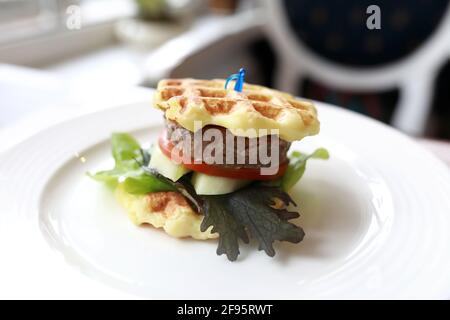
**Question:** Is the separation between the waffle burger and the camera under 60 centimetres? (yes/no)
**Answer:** yes

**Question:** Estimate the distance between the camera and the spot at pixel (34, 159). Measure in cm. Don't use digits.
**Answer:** forty-two centimetres

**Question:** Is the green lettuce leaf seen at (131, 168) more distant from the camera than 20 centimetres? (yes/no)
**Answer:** yes

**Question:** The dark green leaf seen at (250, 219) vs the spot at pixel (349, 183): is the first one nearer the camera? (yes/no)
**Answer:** yes

